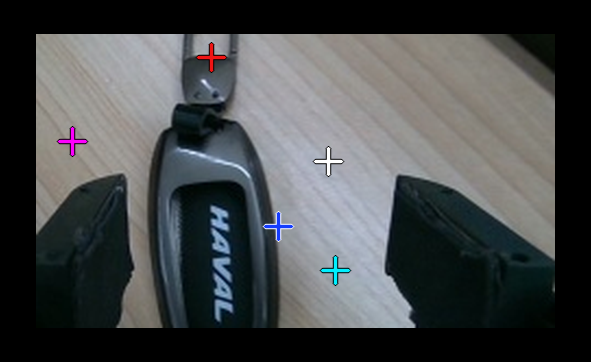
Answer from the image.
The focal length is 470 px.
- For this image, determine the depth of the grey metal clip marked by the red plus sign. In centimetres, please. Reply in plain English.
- I'd estimate 17.6 cm.
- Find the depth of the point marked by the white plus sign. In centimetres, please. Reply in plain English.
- Depth: 17.9 cm.
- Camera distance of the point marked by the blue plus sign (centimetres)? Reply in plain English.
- The camera is 17.0 cm from the point marked by the blue plus sign.
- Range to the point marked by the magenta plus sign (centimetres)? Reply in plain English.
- Depth: 17.0 cm.
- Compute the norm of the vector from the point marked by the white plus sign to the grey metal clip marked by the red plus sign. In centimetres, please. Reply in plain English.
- Best guess: 5.9 cm.
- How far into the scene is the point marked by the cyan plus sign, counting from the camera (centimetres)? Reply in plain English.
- Close to 16.9 cm.
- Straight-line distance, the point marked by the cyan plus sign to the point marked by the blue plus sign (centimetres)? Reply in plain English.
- It comes to 2.5 cm.
